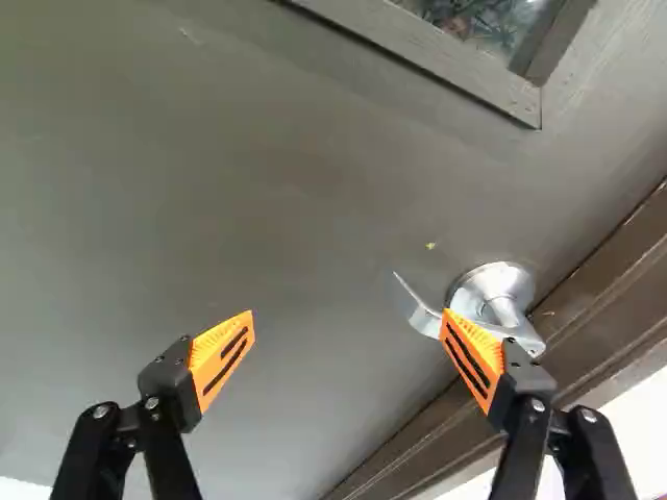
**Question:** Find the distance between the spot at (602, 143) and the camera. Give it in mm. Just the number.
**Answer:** 185

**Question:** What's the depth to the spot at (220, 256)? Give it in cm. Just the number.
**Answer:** 23.2

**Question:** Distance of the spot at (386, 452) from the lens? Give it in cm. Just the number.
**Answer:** 43.2

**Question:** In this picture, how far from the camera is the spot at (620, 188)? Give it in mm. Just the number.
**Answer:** 202

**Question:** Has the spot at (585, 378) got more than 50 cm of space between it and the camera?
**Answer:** no

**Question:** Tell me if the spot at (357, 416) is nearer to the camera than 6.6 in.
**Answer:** no

